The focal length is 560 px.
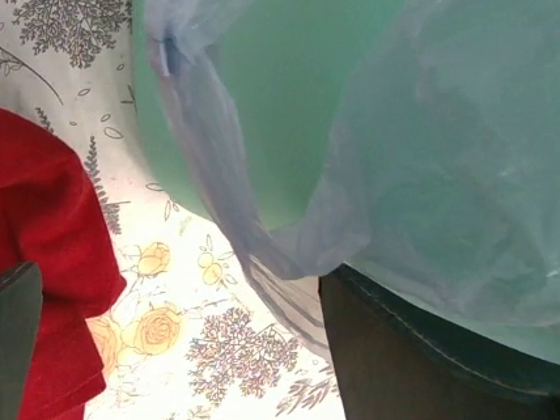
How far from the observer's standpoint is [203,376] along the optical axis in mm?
318

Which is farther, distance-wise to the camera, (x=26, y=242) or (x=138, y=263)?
(x=138, y=263)

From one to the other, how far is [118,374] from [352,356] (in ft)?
0.624

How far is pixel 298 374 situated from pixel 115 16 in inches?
9.66

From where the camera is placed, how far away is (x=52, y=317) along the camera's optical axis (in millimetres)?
220

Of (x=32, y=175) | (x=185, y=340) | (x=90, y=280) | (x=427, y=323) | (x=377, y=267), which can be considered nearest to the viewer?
(x=427, y=323)

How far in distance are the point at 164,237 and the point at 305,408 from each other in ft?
0.558

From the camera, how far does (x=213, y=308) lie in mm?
313

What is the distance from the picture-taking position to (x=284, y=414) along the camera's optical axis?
0.368 metres

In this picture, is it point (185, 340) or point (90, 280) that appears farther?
point (185, 340)

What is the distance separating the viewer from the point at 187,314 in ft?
0.990

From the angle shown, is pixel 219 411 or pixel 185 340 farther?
pixel 219 411

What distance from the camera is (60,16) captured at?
0.227m

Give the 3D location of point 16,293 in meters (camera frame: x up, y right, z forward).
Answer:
(-0.019, -0.058, 0.117)

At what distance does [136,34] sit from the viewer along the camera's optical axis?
0.807 ft

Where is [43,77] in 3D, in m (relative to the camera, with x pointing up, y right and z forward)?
(0.057, -0.101, 0.227)

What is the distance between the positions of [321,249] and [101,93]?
5.97 inches

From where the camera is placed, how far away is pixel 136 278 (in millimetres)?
276

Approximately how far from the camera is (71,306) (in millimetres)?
233

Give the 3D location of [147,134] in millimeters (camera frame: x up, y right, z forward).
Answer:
(36, -64, 261)

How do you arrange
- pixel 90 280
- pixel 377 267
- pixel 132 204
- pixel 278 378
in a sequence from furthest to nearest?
pixel 278 378, pixel 132 204, pixel 90 280, pixel 377 267

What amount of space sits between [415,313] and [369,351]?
0.47 inches

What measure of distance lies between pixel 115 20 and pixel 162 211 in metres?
0.094
